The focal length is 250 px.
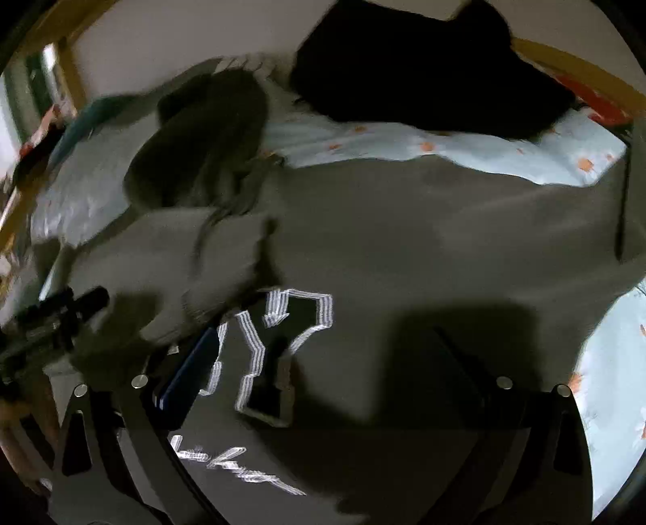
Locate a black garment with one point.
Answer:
(424, 69)

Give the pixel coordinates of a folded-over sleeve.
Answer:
(189,260)

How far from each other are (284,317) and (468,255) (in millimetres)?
162

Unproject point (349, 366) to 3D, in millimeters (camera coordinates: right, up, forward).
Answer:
(15, -68, 151)

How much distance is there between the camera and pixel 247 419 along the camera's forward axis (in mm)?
135

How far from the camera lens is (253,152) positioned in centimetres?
32.4

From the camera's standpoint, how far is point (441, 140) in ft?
1.02

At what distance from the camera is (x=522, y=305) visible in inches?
5.86

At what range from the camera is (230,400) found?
146 mm

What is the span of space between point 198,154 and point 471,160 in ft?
1.23

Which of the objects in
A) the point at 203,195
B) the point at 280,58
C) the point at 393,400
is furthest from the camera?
the point at 280,58

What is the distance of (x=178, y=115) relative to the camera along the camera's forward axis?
11.76 inches

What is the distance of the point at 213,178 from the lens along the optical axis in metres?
0.27

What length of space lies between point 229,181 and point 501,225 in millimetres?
308

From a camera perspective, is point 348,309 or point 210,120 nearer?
point 348,309

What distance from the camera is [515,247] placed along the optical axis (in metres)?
0.18

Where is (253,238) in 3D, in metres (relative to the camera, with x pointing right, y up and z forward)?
(-0.059, 0.019, 0.193)

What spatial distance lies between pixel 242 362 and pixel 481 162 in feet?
1.15

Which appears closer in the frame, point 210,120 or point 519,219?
point 519,219
